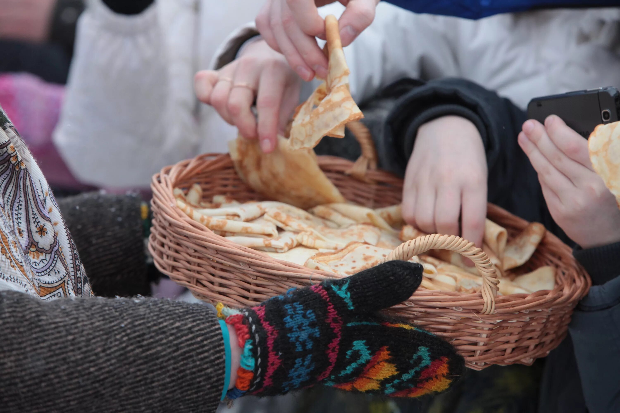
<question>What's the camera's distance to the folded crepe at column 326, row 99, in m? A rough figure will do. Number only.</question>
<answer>0.77</answer>
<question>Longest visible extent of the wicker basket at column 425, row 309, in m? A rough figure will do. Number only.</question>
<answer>0.46</answer>
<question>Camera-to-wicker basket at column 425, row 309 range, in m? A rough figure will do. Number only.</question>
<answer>0.69</answer>
